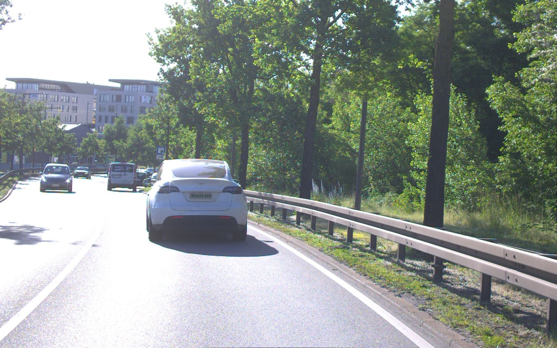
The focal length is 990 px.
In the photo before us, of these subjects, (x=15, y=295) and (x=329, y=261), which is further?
(x=329, y=261)

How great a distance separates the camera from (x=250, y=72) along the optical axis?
3697cm

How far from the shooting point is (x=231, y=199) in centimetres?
1837

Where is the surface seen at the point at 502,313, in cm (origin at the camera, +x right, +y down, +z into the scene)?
(222, 140, 977)

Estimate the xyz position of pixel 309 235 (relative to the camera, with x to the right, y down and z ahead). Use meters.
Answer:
(0.67, 1.32, 20.17)

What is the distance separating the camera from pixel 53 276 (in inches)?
519

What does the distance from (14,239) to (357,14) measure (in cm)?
1080

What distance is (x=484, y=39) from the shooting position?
2014 inches

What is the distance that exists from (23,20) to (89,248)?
2253 cm

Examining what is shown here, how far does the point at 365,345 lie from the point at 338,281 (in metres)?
4.61

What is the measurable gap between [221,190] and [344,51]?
8638 mm

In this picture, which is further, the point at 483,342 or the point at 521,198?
the point at 521,198

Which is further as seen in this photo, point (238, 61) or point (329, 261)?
point (238, 61)

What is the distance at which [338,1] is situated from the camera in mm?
24540

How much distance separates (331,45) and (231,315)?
17697 mm

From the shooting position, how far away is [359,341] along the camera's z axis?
8.59 meters

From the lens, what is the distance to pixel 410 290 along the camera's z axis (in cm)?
1120

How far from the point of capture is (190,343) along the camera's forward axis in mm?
8293

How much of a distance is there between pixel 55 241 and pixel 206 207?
3088 millimetres

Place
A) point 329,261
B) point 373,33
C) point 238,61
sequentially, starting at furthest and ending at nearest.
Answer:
1. point 238,61
2. point 373,33
3. point 329,261

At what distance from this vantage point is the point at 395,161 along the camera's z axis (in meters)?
47.5

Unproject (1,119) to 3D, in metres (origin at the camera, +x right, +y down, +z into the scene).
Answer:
(-19.57, -3.58, 70.71)

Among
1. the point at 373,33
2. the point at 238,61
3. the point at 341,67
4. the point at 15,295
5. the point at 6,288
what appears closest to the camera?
the point at 15,295
